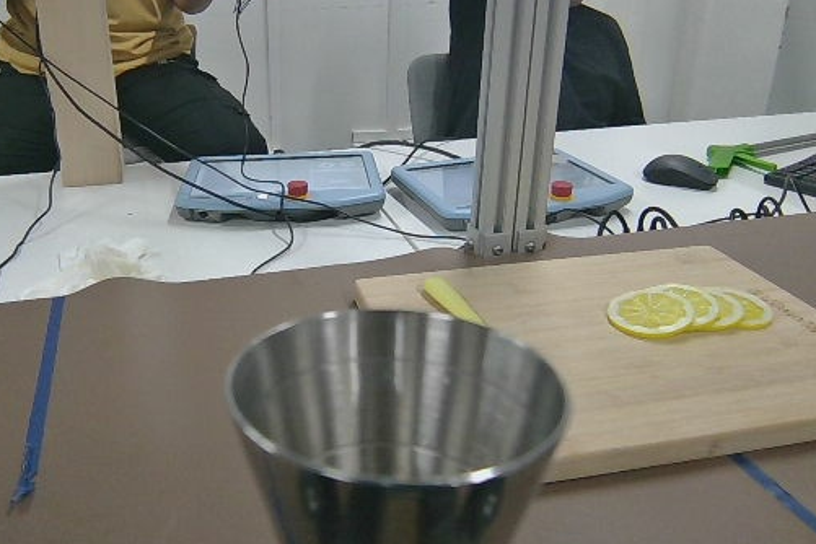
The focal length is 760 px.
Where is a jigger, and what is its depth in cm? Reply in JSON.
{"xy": [403, 432], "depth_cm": 14.5}
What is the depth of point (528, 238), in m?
0.68
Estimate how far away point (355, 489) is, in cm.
10.1
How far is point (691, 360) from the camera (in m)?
0.50
